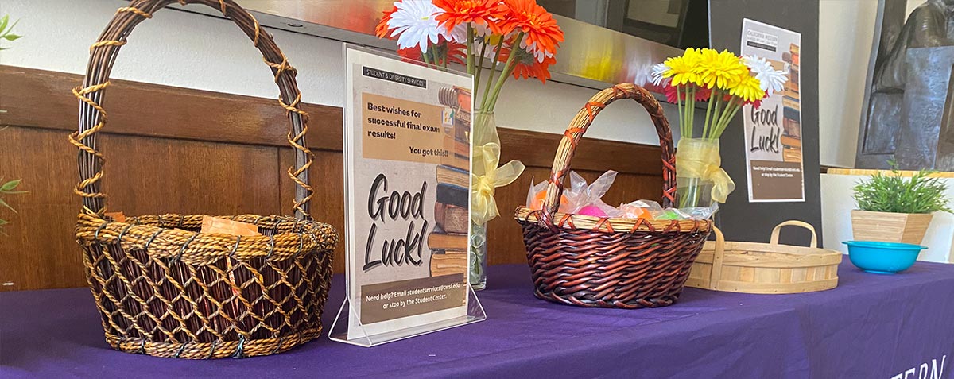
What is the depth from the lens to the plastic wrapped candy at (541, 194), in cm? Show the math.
Edge pixels: (526, 201), (568, 201)
Actual size across the view ≈ 5.5 cm
Size in the image = 568 − 526 = 42 px
Focal length ≈ 610 px
Distance from the camera = focal length × actual size ÷ size in the image = 610 × 5.5 ÷ 42 = 79.9 cm
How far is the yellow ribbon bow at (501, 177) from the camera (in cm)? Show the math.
Edge pixels: (489, 142), (489, 221)
Actual size across the view ≈ 10.1 cm
Size in the image = 221 − 142 = 79 px
Distance from the camera = focal length × actual size ÷ size in the image = 610 × 10.1 ÷ 79 = 78.0 cm
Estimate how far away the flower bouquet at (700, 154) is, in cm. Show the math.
Edge pixels: (705, 47), (705, 207)
Actual size across the view ≈ 30.6 cm
Size in the image = 207 − 47 = 160 px
Distance from the camera = focal length × actual size ÷ size in the image = 610 × 30.6 ÷ 160 = 116.7 cm
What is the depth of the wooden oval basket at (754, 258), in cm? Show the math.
Edge pixels: (695, 259), (842, 258)
Actual size across the view ≈ 22.2 cm
Size in the image = √((842 − 695)² + (259 − 258)²) = 147 px
Distance from the camera = focal length × actual size ÷ size in the image = 610 × 22.2 ÷ 147 = 92.1 cm
